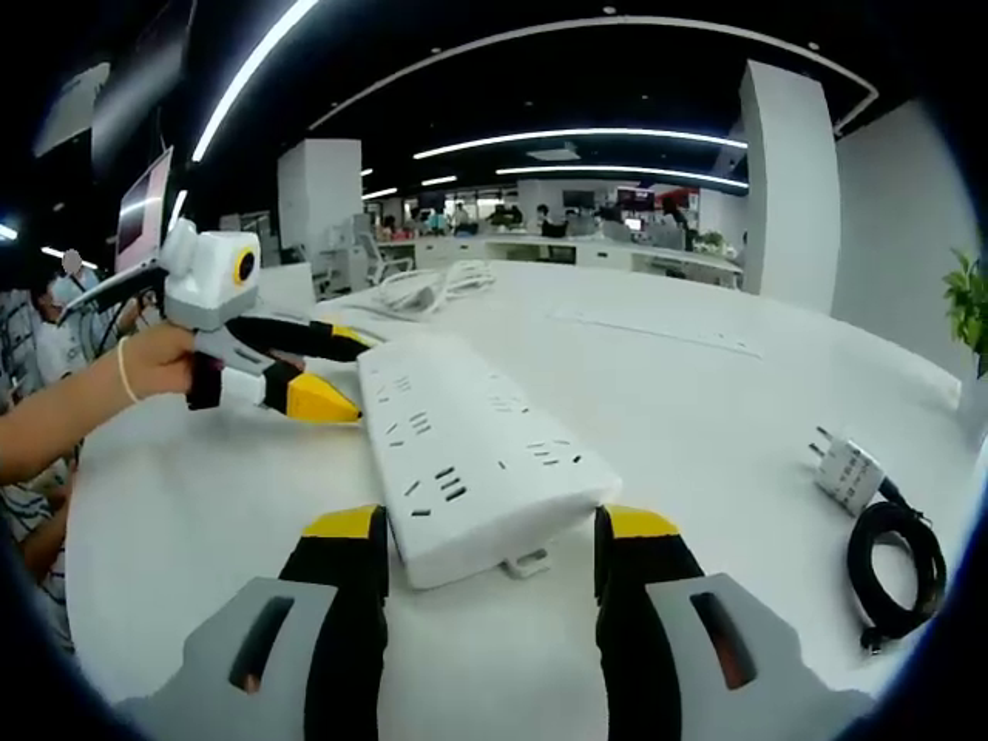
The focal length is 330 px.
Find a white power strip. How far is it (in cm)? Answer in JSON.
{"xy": [485, 477], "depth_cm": 12.3}
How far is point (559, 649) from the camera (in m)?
0.082
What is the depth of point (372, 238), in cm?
310.5
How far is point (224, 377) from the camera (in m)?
0.161
